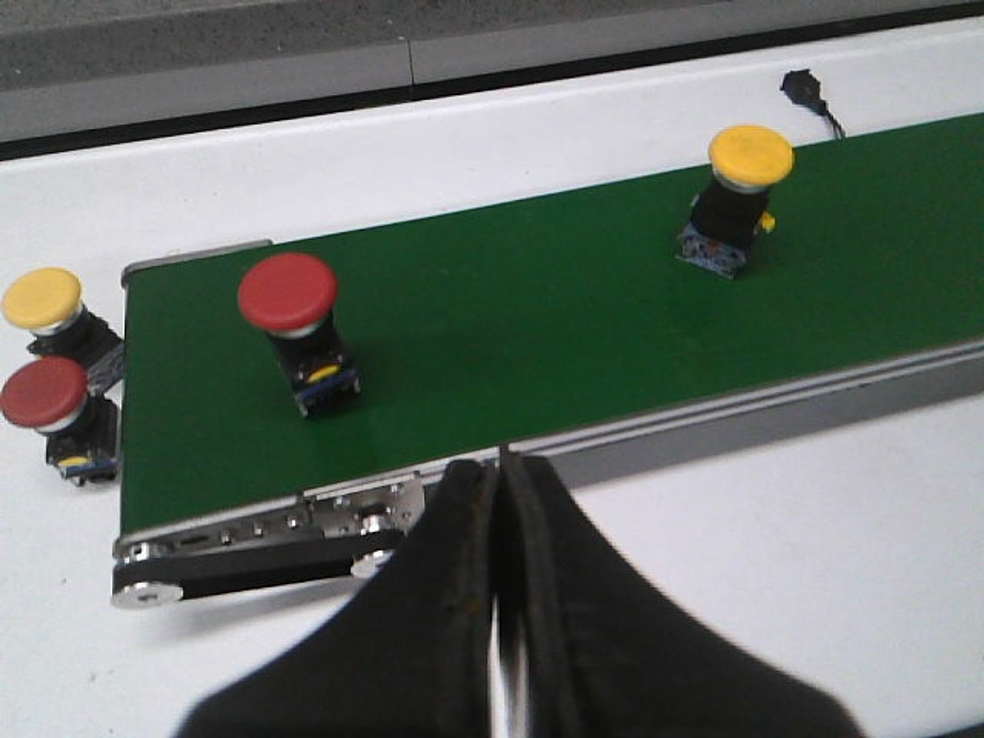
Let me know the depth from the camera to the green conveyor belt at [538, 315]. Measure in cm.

The distance from the camera to the green conveyor belt at [538, 315] is 38.2 cm.

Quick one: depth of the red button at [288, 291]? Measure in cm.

The distance between the lens and the red button at [288, 291] is 29.3 cm.

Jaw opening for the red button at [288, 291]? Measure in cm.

Width-wise, the red button at [288, 291] comes in at 3.7 cm.

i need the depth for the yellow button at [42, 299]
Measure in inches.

The distance between the lens and the yellow button at [42, 299] is 15.0 in.

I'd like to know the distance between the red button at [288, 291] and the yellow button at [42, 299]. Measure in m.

Taking depth into account, the red button at [288, 291] and the yellow button at [42, 299] are 0.172 m apart.

